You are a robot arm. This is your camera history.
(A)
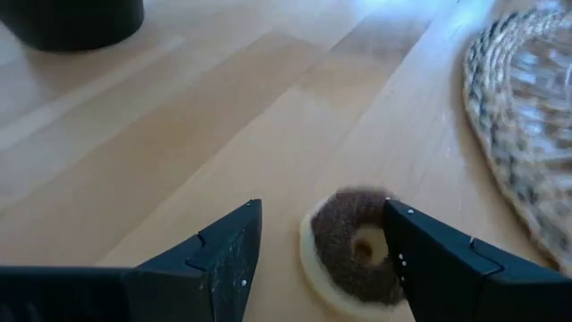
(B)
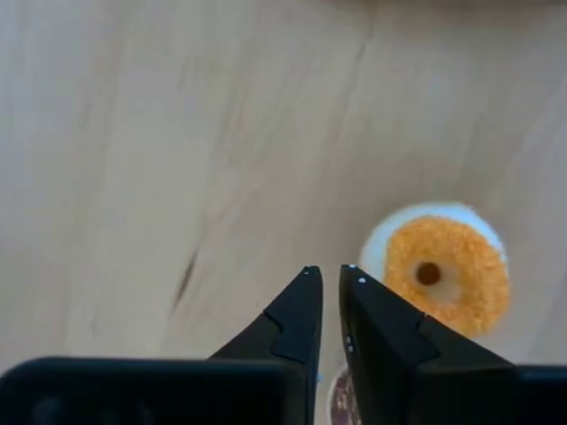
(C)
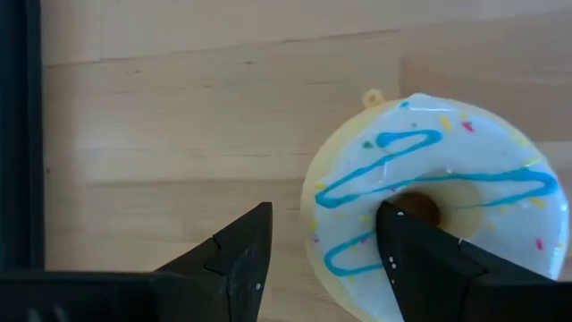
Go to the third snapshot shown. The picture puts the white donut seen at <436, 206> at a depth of 112 mm.
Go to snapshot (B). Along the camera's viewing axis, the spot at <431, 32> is 146 mm out.
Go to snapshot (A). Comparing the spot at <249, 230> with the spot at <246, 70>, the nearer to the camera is the spot at <249, 230>.
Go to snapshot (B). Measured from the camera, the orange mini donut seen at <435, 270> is 126 mm away.
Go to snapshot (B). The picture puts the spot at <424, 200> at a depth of 152 mm.
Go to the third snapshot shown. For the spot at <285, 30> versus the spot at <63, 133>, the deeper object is the spot at <63, 133>.
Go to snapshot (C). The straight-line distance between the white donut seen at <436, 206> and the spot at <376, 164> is 34 mm.
